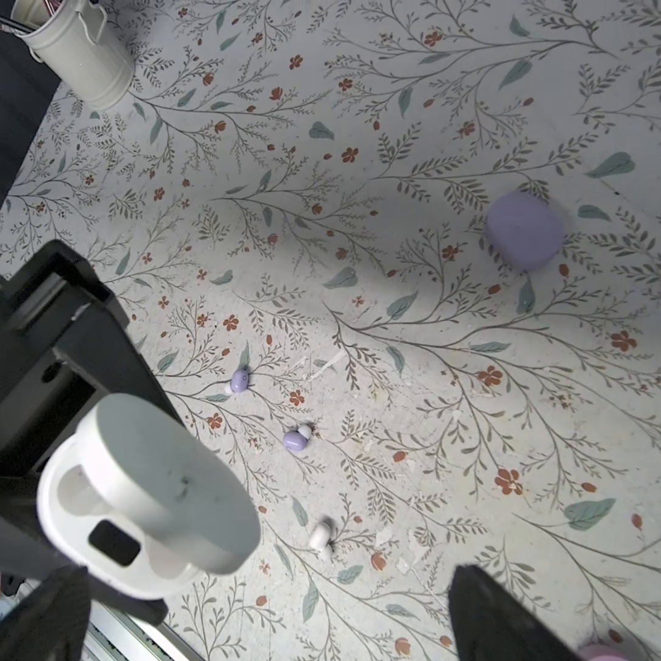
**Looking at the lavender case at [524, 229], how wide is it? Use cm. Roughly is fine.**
about 6 cm

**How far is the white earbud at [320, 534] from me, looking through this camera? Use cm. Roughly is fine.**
about 34 cm

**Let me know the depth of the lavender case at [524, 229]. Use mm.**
about 313 mm

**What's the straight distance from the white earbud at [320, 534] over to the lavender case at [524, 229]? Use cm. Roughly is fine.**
about 28 cm

